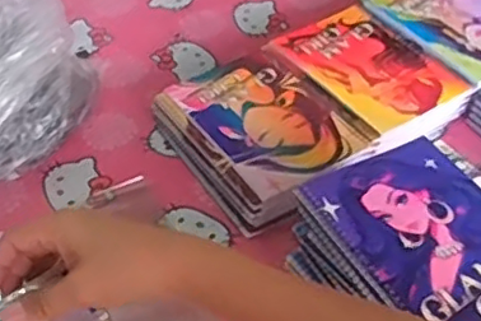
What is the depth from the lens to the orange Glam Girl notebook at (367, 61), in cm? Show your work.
Opposite edges: (267, 44), (468, 88)
True size across the view ≈ 25.1 cm
Apparent size = √((468 − 267)² + (88 − 44)²) = 206 px
Focal length ≈ 720 px
Distance = focal length × true size / apparent size = 720 × 25.1 / 206 = 87.7 cm
